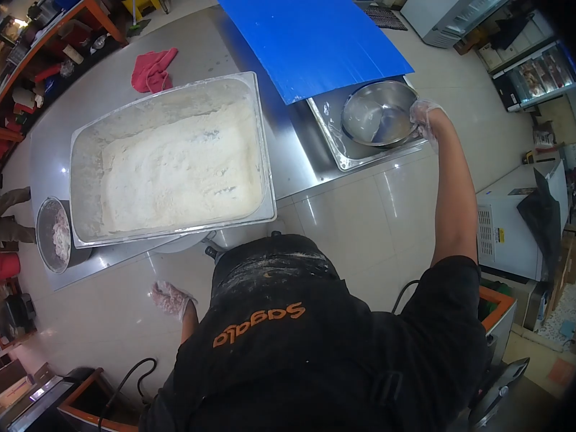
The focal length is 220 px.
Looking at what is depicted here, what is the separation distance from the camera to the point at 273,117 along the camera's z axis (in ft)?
1.80

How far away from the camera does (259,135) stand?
0.41 meters

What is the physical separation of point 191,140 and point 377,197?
1.34m

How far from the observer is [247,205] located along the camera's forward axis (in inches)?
21.01

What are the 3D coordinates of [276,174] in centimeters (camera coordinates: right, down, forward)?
(-2.9, -10.5, 55.9)

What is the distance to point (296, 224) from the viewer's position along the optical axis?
143.2 centimetres

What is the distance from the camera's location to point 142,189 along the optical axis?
1.635 ft

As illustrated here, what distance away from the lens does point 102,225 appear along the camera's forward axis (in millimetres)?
484

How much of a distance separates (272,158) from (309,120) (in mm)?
153

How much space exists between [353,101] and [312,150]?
182 mm

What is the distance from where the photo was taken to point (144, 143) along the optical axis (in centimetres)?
50.7

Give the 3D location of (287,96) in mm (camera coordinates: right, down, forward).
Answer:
(3, -269, 449)

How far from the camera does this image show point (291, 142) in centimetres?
55.4

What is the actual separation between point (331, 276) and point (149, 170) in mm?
532

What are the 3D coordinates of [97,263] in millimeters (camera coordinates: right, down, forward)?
(-606, 154, 502)

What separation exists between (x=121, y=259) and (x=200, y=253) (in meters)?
0.85

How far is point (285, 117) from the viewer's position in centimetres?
55.0
